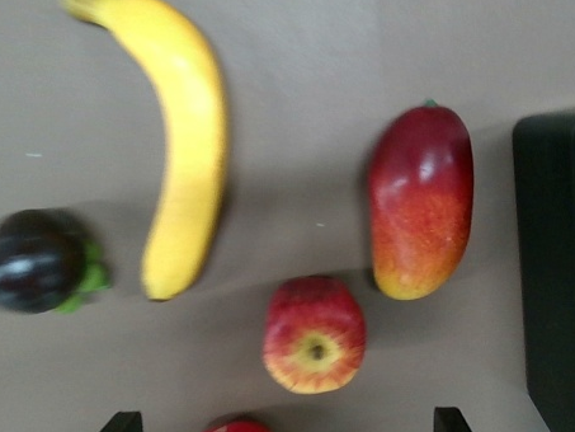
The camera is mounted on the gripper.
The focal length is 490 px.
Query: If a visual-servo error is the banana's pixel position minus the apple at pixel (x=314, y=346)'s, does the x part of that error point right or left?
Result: left
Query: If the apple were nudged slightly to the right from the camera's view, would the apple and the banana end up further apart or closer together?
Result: further apart
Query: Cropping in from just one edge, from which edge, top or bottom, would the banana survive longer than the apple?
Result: bottom
